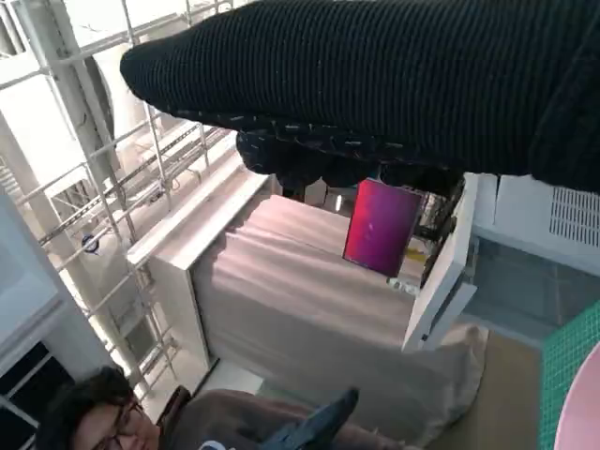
Operator: Find a person and give the pixel. (Use "n/a" if it's out of view.)
Robot: column 113, row 423
Operator: depth from camera for the point at column 346, row 126
I need it in cm. A rough figure will do. Say it as you would aloud.
Robot: seven centimetres
Operator: What's the distance to the point at column 302, row 74 from the camera position in cm? A rough figure will do. Say it as you would aloud.
Robot: seven centimetres
